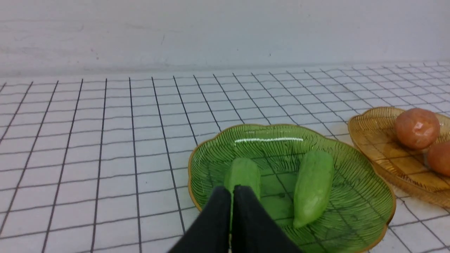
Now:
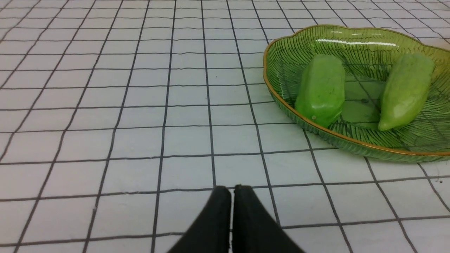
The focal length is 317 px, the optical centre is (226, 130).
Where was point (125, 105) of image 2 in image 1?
[50, 230]
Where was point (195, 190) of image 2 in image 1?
out of view
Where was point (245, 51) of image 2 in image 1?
[174, 150]
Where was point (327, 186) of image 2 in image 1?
out of view
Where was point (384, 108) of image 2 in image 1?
[296, 207]
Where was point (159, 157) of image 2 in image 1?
out of view
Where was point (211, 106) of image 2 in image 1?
[141, 218]
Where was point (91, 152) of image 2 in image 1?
out of view
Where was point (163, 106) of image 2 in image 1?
[90, 226]
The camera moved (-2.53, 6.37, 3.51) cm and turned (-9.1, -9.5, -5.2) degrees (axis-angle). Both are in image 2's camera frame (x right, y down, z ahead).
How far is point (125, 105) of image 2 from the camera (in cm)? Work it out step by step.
In image 1: (50, 230)
Lens distortion: small
With the camera's turn undone = (50, 230) rotated by (9.1, 9.5, 5.2) degrees = (113, 159)
Shift in y = 159 − 105 = 54 px
Pixels from centre = 159 − 130 = 29 px
Depth = (focal length × move down − pixels from centre × move ahead) / shift = (317 × 6.37 − 29 × 3.51) / 54 = (2019.29 − 101.79) / 54 = 1917.5 / 54 = 35.5 cm
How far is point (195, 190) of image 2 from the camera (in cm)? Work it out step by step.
In image 1: out of view, so can't triangulate
Depth by eye ≈ 27.5 cm
